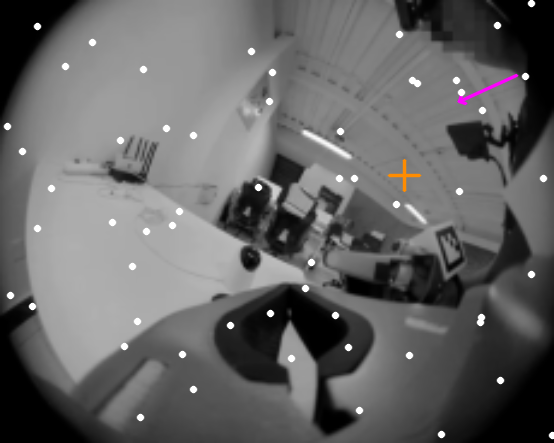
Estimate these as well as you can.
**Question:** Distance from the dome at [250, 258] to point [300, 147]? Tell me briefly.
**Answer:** Around 3.83 m.

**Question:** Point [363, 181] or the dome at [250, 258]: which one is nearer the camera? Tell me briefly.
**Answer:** The nearer one is the dome at [250, 258].

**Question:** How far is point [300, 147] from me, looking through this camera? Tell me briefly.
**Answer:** Roughly 3.39 m.

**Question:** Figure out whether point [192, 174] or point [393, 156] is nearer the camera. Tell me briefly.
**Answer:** Point [192, 174].

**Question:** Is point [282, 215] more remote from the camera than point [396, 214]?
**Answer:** No

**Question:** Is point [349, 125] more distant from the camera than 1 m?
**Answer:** Yes

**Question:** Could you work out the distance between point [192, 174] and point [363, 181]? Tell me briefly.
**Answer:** roughly 4.21 m

